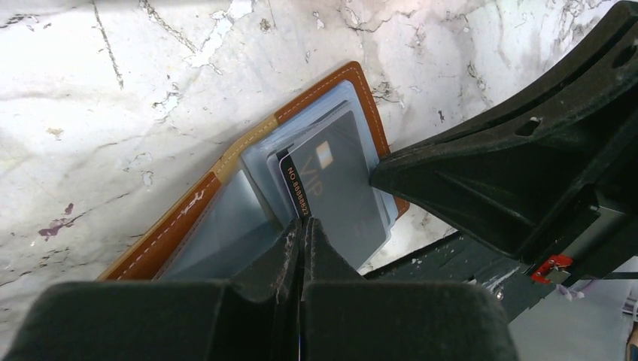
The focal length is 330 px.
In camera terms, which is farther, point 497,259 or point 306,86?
point 497,259

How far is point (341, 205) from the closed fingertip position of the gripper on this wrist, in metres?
0.026

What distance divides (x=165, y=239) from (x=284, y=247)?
0.164ft

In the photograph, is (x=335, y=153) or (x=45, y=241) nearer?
(x=45, y=241)

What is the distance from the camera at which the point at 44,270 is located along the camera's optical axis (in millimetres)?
117

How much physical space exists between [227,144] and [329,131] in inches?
1.86

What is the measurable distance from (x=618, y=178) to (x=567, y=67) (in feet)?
0.153

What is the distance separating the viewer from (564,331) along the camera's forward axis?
17.03 inches

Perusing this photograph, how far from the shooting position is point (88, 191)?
121 millimetres

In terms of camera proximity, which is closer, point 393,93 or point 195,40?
point 195,40

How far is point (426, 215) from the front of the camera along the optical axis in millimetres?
237

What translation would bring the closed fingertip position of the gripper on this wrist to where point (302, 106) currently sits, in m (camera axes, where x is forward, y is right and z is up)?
(0.009, -0.003, 0.057)

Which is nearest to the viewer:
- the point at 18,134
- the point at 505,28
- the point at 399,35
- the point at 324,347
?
the point at 324,347

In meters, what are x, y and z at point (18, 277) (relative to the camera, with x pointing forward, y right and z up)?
(0.114, -0.107, -0.033)

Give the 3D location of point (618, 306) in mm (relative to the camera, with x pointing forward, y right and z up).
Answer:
(560, 514, -212)

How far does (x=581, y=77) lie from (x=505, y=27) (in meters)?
0.176

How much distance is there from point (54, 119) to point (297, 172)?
9.0 cm

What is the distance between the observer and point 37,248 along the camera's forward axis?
11.5 cm

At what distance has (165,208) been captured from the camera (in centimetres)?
13.7

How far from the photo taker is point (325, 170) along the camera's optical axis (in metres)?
0.155

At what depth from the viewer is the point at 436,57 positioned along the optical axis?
21.7cm

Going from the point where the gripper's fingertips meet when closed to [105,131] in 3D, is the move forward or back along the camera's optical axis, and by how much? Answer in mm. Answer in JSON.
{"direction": "back", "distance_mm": 28}

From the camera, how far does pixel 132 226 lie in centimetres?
13.1

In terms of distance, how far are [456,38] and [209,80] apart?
0.176 m

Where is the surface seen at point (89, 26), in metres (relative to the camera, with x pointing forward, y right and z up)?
(0.114, -0.082, 0.056)

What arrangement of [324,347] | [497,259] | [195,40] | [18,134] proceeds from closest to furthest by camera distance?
[324,347]
[18,134]
[195,40]
[497,259]

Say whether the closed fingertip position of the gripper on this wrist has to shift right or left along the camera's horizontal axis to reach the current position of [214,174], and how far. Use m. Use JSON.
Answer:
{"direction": "left", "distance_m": 0.036}
